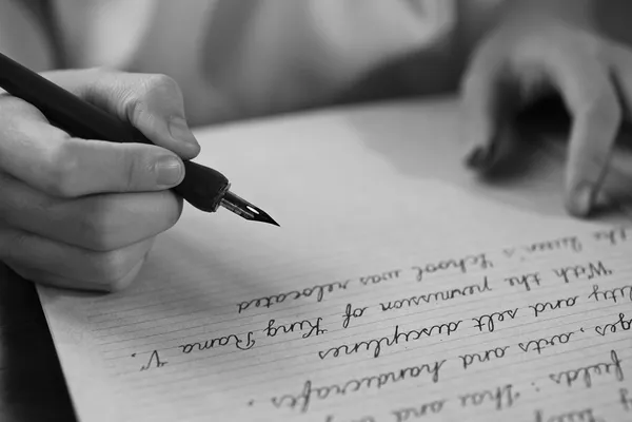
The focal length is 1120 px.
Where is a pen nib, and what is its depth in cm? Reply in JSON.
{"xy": [245, 209], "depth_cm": 37.3}
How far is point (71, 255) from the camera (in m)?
0.38
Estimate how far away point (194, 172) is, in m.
0.37
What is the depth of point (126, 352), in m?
0.35
